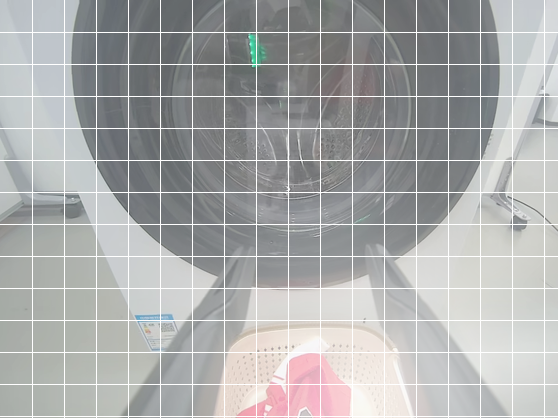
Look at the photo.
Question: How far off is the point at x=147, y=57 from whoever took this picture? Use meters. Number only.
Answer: 0.338

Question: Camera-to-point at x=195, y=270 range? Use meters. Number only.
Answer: 0.499

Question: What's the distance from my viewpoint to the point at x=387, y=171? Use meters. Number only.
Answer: 0.395

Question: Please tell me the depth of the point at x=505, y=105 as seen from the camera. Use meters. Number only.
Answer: 0.335

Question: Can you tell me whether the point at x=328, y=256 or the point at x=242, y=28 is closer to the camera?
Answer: point at x=242, y=28

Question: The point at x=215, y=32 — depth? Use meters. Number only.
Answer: 0.349

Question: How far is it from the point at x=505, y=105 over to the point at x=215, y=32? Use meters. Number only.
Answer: 0.371

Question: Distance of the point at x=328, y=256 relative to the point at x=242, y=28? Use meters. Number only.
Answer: 0.320

